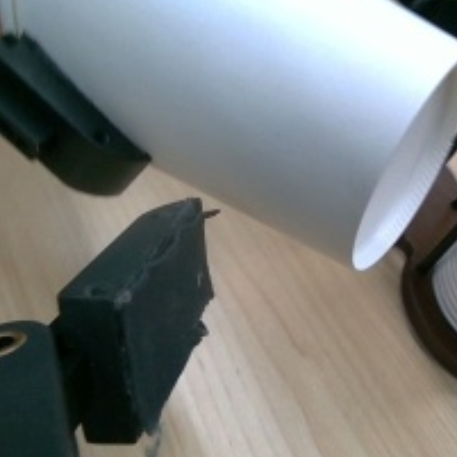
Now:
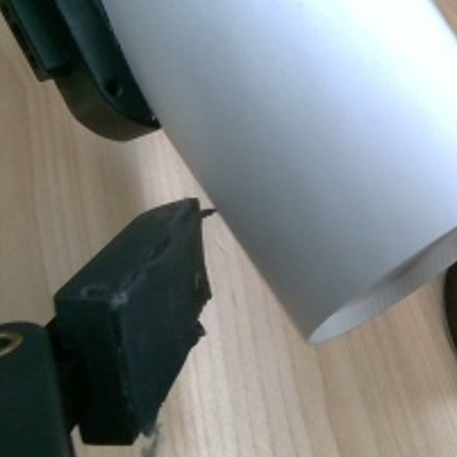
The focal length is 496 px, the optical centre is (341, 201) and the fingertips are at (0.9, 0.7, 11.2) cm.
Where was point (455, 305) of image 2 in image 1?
[415, 309]
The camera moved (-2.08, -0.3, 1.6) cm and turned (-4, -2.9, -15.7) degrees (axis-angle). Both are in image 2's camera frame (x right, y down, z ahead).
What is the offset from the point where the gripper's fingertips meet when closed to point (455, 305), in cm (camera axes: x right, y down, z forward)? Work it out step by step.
In image 1: (415, 309)
Lens distortion: small
Corrected for the turn = (415, 309) rotated by (4, 2.9, 15.7) degrees = (412, 293)
Shift in x = 412 − 455 = -43 px
Pixels from centre = 412 − 341 = 71 px
Depth = (focal length × move right − pixels from centre × move ahead) / shift = (496 × (-2.08) − 71 × 1.6) / (-43) = (-1031.68 − 113.6) / (-43) = -1145.28 / (-43) = 26.6 cm
Right of the camera = (x − centre x) × depth / focal length = (455 − 341) × 26.6 / 496 = 6.1 cm
Down from the camera = (y − centre y) × depth / focal length = (305 − 201) × 26.6 / 496 = 5.6 cm
Offset = (right, down, depth) − fingertips = (6.1, 5.6, 26.6) − (0.9, 0.7, 11.2) = (5.2, 4.9, 15.4) cm
Would closing now pinch that exact spot? no
